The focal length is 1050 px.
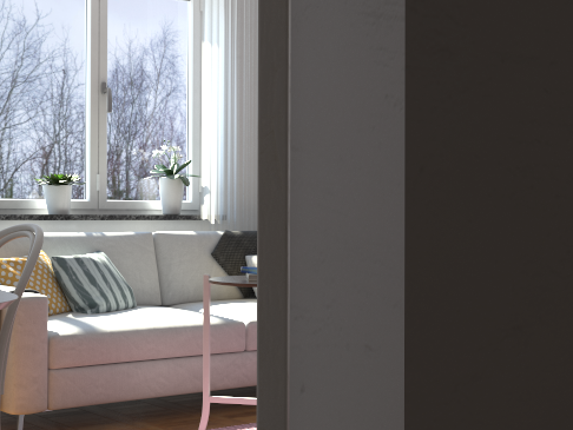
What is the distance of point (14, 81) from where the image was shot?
18.8 feet

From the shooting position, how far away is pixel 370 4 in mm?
613

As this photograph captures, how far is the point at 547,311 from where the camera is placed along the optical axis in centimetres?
67

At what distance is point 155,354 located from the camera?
15.4ft

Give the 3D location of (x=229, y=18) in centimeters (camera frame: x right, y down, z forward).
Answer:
(-34, -118, 626)

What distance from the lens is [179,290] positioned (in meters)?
5.66

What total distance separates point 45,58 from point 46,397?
227 cm

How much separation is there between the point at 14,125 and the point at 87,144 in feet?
1.51

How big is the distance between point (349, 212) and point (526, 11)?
0.56 feet

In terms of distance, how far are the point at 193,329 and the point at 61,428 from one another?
2.46 ft

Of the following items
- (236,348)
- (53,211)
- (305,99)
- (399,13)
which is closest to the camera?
(399,13)

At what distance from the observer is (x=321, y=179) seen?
65 centimetres

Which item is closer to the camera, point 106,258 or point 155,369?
point 155,369

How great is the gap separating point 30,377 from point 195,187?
239cm

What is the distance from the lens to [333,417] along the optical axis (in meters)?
0.64

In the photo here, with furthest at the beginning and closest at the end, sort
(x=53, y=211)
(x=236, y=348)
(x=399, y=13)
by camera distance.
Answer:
(x=53, y=211) → (x=236, y=348) → (x=399, y=13)

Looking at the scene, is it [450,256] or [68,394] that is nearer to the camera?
[450,256]

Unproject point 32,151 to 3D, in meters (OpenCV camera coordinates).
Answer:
(-1.43, -0.36, 5.81)

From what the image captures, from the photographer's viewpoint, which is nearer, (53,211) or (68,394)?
(68,394)

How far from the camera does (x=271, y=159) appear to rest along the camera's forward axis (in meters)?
0.67

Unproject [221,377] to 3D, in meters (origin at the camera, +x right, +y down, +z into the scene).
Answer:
(-0.31, 0.77, 4.93)

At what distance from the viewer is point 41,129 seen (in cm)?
585

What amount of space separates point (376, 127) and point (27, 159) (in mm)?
5407
